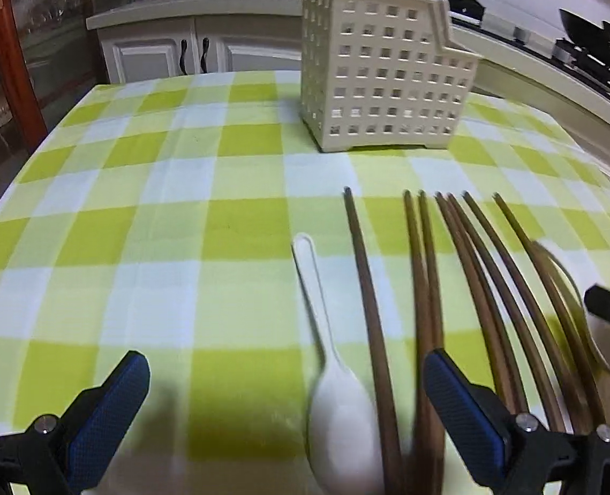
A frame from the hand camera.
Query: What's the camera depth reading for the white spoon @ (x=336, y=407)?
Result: 5.0 inches.
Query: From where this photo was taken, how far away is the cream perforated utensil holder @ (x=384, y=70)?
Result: 9.1 inches.
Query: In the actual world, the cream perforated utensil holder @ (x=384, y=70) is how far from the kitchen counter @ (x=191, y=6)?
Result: 24.0 inches.
